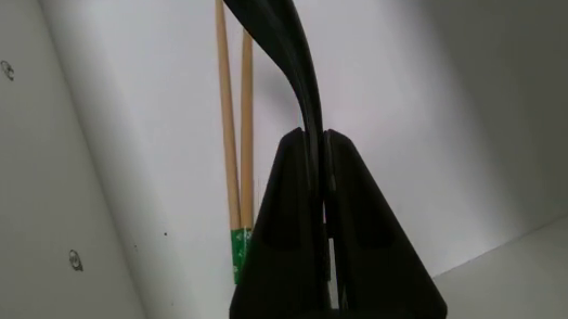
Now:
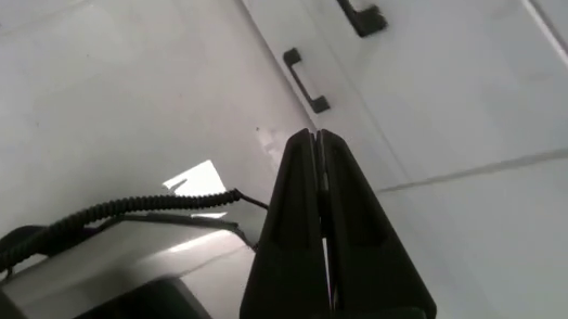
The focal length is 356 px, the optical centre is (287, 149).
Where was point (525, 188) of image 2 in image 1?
out of view
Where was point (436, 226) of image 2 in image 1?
out of view
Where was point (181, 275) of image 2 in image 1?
out of view
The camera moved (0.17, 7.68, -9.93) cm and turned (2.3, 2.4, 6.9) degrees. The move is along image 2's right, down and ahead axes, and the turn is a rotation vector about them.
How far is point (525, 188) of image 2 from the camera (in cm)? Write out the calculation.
Same point in image 1: out of view, so can't triangulate
Estimated depth ≈ 22.5 cm
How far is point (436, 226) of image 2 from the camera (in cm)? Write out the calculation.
Same point in image 1: out of view, so can't triangulate
Estimated depth ≈ 35.5 cm
